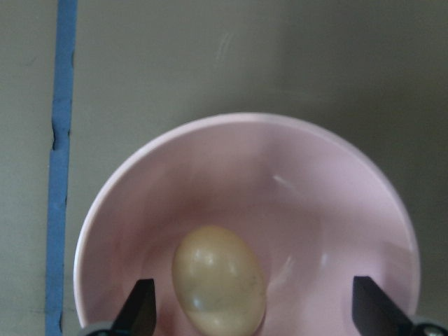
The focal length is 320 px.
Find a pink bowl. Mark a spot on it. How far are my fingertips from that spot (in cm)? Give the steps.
Where the fingertips would meet: at (250, 285), depth ≈ 16.0 cm
Pink bowl: at (323, 218), depth ≈ 16.7 cm
Ahead = object depth - fingertip depth = 16.7 - 16.0 = 0.7 cm
Right of the fingertips ≈ 3.8 cm
Down from the fingertips ≈ -3.2 cm
Distance = √(ahead² + right² + down²) = √(0.7² + 3.8² + (-3.2)²) = 5.0 cm
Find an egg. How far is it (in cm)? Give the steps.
Pixel: (218, 280)
Edge pixels: (173, 280), (264, 280)
Size in the image = 264 - 173 = 91 px
Real size ≈ 4.5 cm
Depth = focal length · real size / size in the image = 320 · 4.5 / 91 = 15.8 cm
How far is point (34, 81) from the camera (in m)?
0.171
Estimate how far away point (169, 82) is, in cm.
17.2
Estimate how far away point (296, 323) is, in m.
0.169
